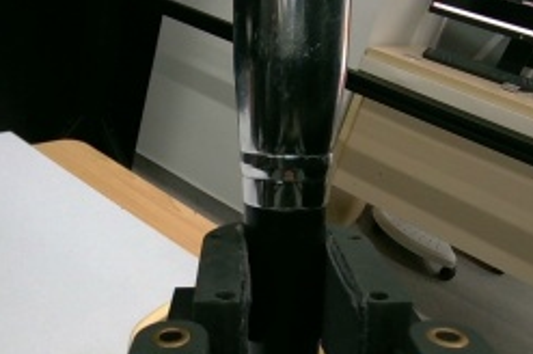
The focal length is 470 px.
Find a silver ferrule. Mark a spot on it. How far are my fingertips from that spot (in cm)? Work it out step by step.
Where the fingertips would meet: at (280, 262), depth ≈ 11.2 cm
Silver ferrule: at (290, 7), depth ≈ 7.7 cm
Forward = object depth − fingertip depth = 7.7 − 11.2 = -3.5 cm
Right of the fingertips ≈ -0.1 cm
Down from the fingertips ≈ -4.4 cm
Total distance = √(forward² + right² + down²) = √((-3.5)² + (-0.1)² + (-4.4)²) = 5.6 cm
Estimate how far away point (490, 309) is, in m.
1.705
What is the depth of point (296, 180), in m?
0.085
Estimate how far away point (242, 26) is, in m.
0.080
